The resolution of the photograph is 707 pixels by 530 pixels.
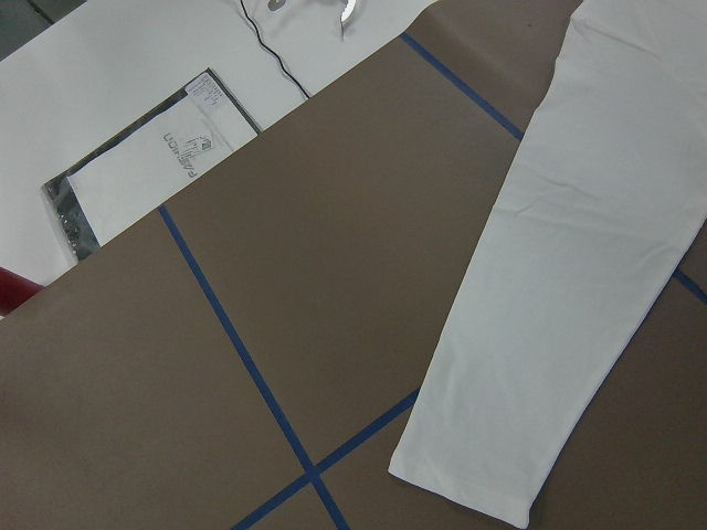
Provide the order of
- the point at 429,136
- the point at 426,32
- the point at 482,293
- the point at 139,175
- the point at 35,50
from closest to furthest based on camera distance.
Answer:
the point at 482,293
the point at 429,136
the point at 426,32
the point at 139,175
the point at 35,50

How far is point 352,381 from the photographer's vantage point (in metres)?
0.53

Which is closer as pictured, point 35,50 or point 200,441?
point 200,441

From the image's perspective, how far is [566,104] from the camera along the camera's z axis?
0.60m

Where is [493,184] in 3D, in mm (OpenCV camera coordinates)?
(157, -94, 581)

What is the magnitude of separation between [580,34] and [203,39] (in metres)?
0.65

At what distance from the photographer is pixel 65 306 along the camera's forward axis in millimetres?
654

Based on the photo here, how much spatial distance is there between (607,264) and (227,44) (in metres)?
0.75

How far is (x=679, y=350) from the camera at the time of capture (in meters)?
0.47

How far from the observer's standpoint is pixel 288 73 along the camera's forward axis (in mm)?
866

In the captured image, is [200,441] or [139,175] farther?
[139,175]

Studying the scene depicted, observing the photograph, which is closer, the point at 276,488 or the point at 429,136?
the point at 276,488

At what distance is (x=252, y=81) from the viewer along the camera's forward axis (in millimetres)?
878

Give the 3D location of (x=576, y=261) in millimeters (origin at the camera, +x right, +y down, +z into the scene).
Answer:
(227, -7, 525)

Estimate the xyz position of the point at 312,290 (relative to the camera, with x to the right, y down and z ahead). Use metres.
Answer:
(-0.048, 0.026, 0.582)

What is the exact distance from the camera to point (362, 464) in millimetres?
498

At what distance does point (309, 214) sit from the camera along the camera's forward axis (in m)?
0.62

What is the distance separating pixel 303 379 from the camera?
54.5 centimetres

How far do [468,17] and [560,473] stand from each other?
1.859 ft

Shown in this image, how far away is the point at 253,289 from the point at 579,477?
384mm

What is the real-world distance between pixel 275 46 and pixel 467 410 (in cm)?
70.4

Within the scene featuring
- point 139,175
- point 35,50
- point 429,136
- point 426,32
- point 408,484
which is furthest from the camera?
point 35,50

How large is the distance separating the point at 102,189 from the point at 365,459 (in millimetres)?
648
